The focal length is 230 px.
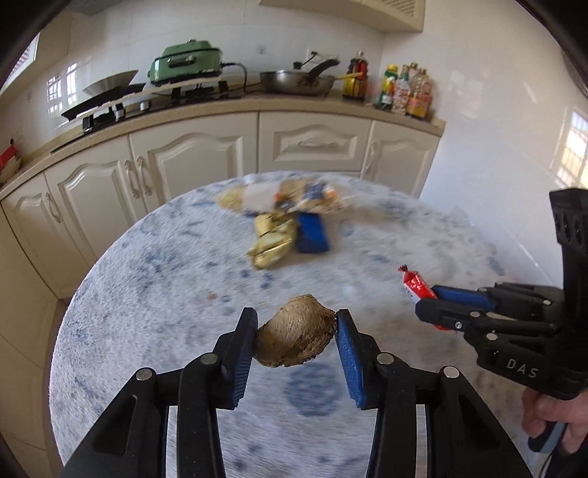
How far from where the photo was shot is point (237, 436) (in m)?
0.109

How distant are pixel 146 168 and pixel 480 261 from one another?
86.4 centimetres

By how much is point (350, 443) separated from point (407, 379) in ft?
0.299

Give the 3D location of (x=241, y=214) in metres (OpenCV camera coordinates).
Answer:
(-0.066, -0.053, 0.272)

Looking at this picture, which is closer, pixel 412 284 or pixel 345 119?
pixel 412 284

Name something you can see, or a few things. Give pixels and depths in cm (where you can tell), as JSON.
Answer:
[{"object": "yellow wrapper", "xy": [274, 246], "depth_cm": 20.6}, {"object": "blue packet", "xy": [312, 235], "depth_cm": 23.5}, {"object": "red wrapper", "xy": [413, 285], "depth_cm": 16.0}, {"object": "green cooker", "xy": [186, 66]}, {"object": "pan", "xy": [298, 79], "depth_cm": 66.9}, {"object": "round blue-white table", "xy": [165, 294], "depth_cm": 18.1}]

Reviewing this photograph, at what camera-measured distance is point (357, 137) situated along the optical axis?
29.01 inches

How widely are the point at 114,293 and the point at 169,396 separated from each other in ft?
0.570

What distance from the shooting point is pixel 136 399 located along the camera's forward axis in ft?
0.163

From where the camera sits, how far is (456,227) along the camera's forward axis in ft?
0.991

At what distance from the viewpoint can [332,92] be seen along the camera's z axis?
101.1 centimetres

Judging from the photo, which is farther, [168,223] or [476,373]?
[168,223]

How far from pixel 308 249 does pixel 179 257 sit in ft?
0.432

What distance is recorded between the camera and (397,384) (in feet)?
0.200

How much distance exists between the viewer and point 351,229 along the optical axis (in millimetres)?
266

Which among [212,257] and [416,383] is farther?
[212,257]

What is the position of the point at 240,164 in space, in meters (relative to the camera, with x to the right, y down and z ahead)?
(-0.178, -0.306, 0.696)

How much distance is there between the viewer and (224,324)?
0.168 m
